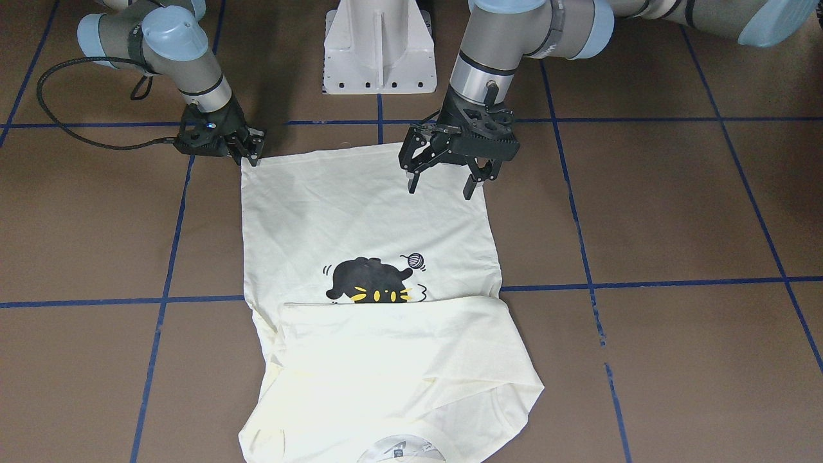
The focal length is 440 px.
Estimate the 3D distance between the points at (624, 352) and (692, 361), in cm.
12.6
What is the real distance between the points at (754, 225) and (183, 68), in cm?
111.7
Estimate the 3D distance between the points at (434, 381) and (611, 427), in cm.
30.7
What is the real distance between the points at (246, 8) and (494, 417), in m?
1.113
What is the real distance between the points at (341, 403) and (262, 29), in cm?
91.2
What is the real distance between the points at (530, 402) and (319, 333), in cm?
38.5
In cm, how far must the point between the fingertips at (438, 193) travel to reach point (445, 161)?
6.9
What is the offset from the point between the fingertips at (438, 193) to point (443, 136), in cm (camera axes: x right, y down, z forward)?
0.2, -7.0, -8.4
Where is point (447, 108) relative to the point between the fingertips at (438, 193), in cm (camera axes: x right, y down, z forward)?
0.5, -9.9, -11.9
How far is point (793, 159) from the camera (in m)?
1.012
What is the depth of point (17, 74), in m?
1.010
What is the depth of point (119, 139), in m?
0.957
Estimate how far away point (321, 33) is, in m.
1.103
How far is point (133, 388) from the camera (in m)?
0.748
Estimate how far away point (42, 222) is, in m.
0.860
